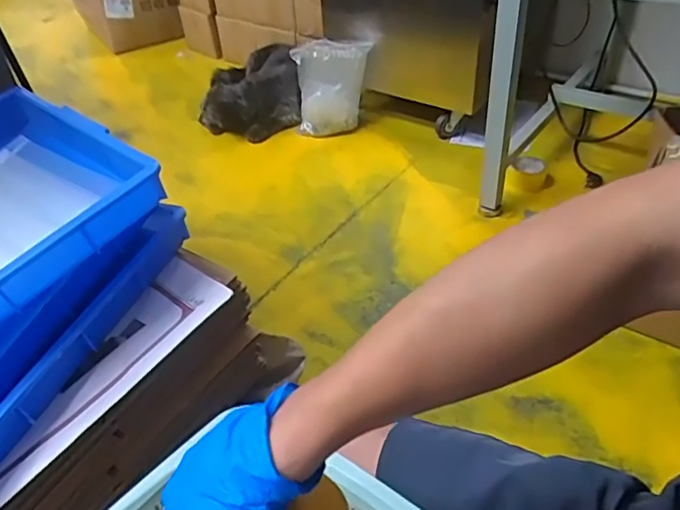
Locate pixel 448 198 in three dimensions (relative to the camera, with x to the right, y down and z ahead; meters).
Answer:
(0.247, -0.129, 1.297)

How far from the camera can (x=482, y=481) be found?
0.480 meters

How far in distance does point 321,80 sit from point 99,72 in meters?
1.059

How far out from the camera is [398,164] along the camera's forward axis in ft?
4.820

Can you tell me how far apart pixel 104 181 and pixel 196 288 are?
0.474 feet

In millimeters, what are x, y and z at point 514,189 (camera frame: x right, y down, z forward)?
(400, -151, 1306)

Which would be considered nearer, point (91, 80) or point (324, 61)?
point (324, 61)

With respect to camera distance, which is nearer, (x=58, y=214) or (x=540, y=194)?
(x=58, y=214)

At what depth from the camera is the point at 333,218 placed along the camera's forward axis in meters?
1.279

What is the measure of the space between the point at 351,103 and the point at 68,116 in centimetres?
99.3

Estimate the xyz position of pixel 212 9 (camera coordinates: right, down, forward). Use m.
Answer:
(-0.431, -0.827, 1.915)

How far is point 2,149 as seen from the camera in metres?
0.626

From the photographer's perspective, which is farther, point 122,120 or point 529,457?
point 122,120

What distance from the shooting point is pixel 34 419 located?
1.616 feet

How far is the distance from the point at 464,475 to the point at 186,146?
1.317m

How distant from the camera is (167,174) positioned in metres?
1.497

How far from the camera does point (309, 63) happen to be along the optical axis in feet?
4.724

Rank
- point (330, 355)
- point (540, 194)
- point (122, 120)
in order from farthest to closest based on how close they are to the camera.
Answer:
1. point (122, 120)
2. point (540, 194)
3. point (330, 355)

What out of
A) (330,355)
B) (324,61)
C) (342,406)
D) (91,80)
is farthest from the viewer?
(91,80)

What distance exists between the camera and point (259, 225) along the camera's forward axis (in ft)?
4.116

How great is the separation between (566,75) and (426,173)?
2.040ft

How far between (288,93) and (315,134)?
13.4 centimetres

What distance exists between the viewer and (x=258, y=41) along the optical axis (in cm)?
188.4
